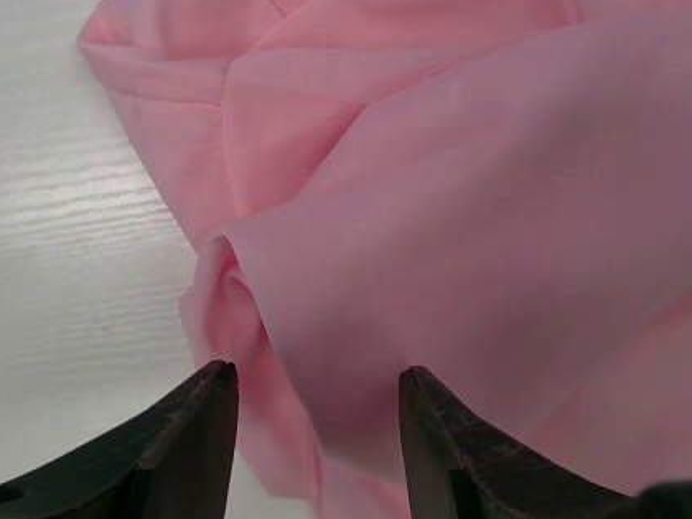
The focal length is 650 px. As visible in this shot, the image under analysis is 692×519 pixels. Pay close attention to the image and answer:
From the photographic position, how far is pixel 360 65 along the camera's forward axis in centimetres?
20.3

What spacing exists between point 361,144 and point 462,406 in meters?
0.102

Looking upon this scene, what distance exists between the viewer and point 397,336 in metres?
0.173

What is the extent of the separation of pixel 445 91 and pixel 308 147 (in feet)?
0.147

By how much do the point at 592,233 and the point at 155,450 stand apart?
0.140 meters

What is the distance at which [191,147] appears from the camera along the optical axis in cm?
20.7

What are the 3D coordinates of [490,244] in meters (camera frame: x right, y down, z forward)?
(0.040, -0.004, 0.178)

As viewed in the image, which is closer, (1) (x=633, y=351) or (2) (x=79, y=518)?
(2) (x=79, y=518)

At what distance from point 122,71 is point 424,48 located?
9.5cm

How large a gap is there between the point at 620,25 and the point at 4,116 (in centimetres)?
19.6

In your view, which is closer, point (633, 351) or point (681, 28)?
point (681, 28)

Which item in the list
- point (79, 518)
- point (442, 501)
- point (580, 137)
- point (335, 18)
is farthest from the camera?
point (335, 18)

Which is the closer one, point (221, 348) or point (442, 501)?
point (442, 501)

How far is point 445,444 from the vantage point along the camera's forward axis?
3.67 inches

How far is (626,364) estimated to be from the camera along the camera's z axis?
0.708 ft

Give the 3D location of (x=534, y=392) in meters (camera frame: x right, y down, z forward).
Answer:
(0.056, 0.040, 0.190)

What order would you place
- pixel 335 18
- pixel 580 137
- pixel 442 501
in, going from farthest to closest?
pixel 335 18
pixel 580 137
pixel 442 501

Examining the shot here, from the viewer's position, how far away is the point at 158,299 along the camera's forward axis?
22.3cm

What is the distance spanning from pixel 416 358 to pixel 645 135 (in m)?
0.093

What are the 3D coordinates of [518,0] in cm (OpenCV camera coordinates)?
(5.4, -8.1, 20.8)

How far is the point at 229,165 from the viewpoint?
20.5 cm

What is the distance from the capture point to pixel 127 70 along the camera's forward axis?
0.206 m

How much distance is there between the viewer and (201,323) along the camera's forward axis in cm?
19.5
